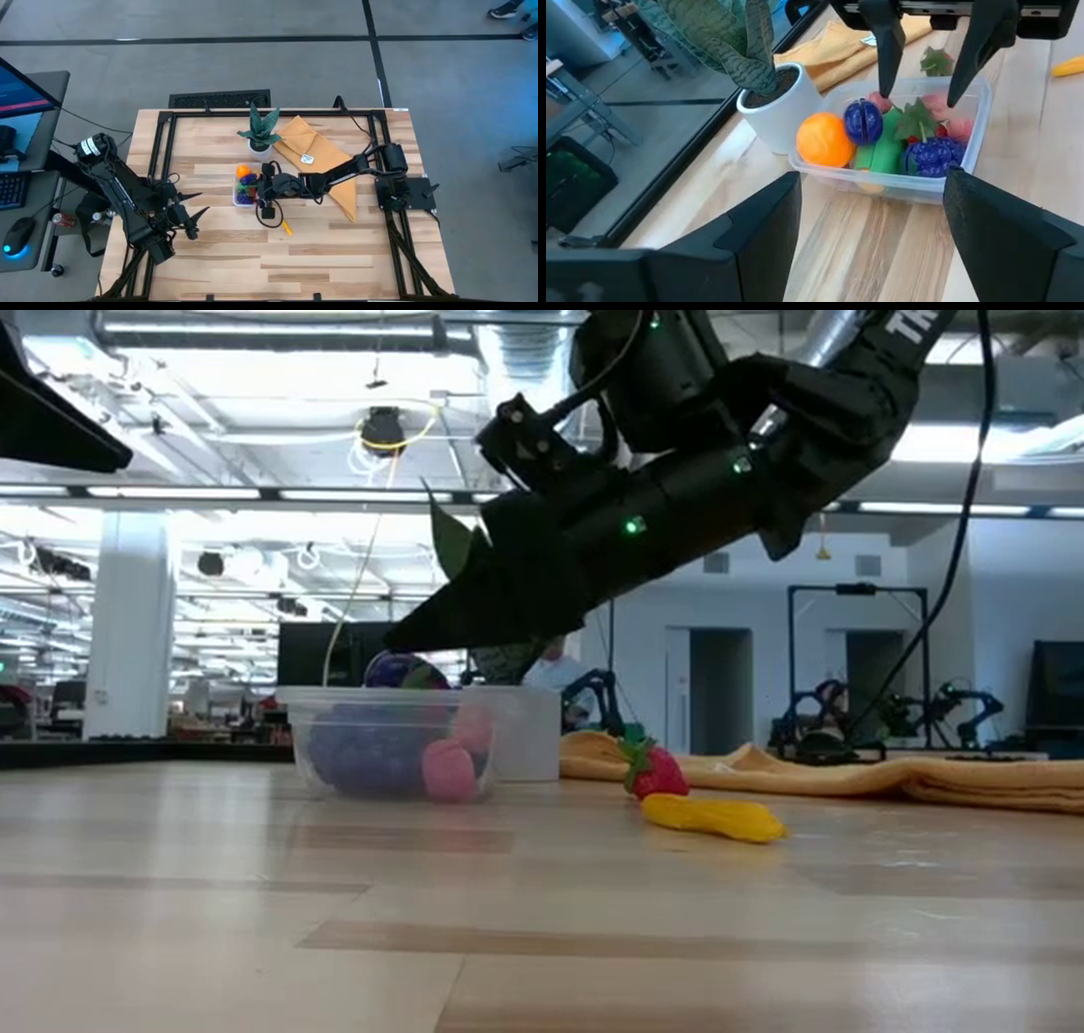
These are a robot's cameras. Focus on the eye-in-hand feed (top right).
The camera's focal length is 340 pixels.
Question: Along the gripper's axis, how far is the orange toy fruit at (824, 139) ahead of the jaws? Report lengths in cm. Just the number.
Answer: 17.8

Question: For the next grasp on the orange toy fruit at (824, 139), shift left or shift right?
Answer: left

